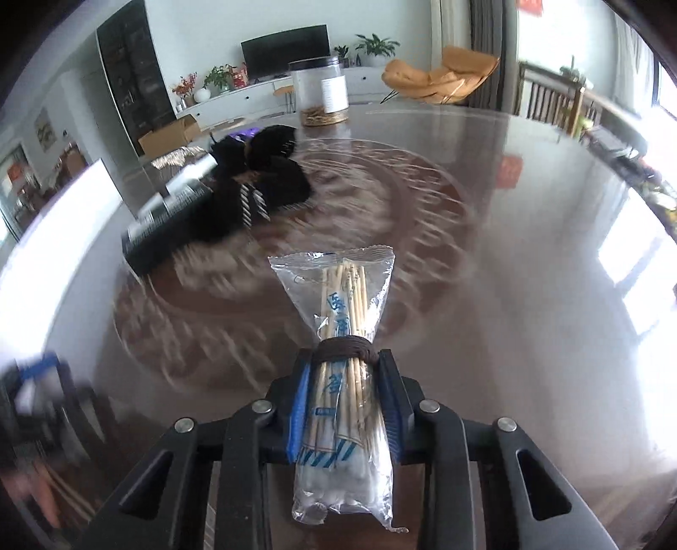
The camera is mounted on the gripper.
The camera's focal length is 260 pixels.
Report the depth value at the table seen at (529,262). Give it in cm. 16.1
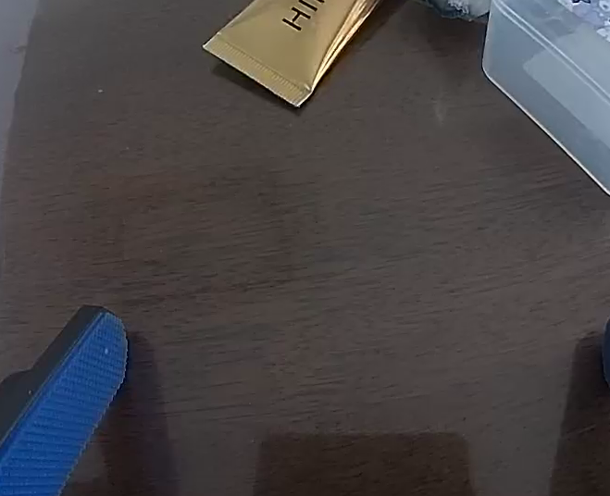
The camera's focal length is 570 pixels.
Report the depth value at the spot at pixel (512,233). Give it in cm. 12.6
